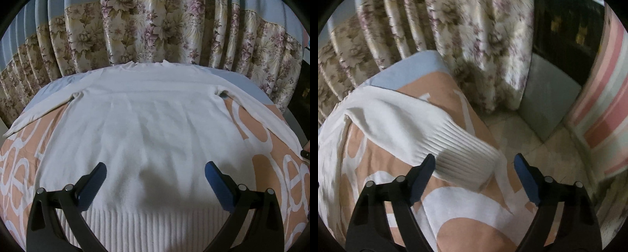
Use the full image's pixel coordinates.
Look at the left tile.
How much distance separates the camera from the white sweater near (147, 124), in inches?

8.0 in.

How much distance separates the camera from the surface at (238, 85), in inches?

12.7 in.

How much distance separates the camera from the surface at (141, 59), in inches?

24.5 in.

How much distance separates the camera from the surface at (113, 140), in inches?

7.1 in.

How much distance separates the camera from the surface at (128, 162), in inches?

6.1 in.

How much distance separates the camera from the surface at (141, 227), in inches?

4.0 in.

